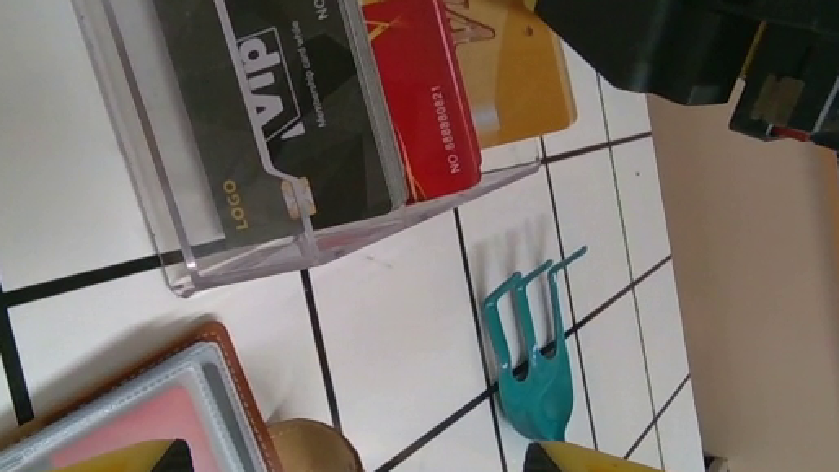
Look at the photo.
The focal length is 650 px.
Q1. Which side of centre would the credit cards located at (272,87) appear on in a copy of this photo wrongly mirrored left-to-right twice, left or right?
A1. Left

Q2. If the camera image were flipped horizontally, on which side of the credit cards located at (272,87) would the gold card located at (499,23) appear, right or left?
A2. Left

